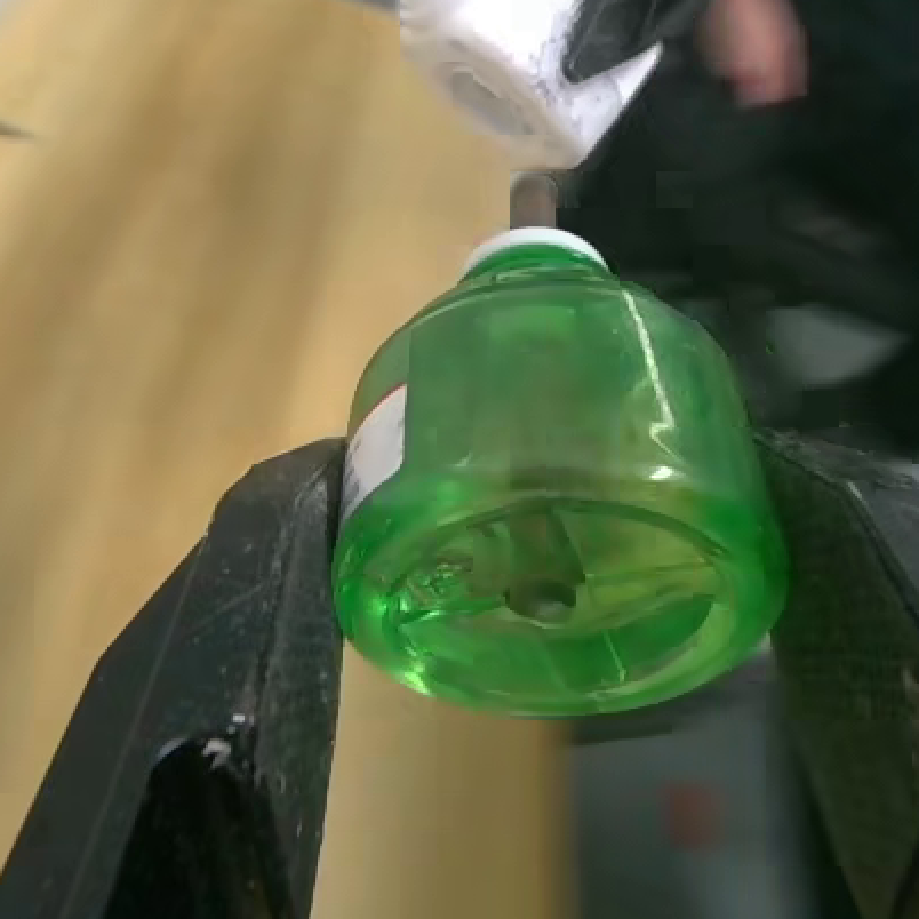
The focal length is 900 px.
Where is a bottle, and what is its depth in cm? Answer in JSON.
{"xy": [561, 549], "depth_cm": 8.1}
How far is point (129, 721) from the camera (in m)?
0.058
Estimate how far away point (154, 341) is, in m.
0.345
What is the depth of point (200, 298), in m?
0.365
